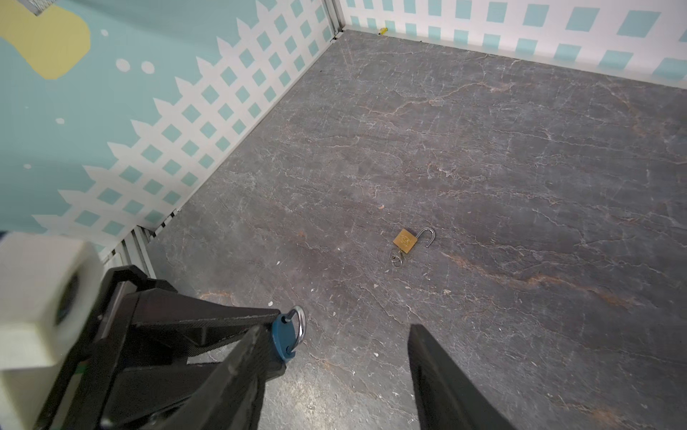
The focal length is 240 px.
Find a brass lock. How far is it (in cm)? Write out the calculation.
Pixel: (404, 240)
Endpoints: (390, 255), (430, 227)
Apparent span = sqrt((430 - 390)**2 + (255 - 227)**2) = 49 px
Actual span ~ 6.8 cm
Distance = focal length * actual span / apparent span = 240 * 6.8 / 49 = 33.3 cm
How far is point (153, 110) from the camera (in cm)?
50.7
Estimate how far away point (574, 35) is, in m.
0.37
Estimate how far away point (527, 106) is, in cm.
36.3
